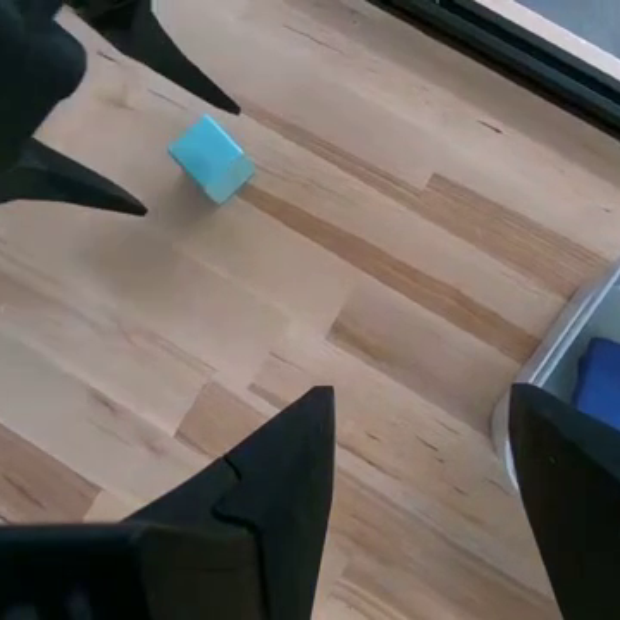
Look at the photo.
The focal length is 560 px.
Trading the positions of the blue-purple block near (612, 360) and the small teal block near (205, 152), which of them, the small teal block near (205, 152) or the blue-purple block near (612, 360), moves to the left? The blue-purple block
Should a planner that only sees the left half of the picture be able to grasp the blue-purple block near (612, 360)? No
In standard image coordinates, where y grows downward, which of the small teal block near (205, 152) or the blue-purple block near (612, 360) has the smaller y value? The small teal block
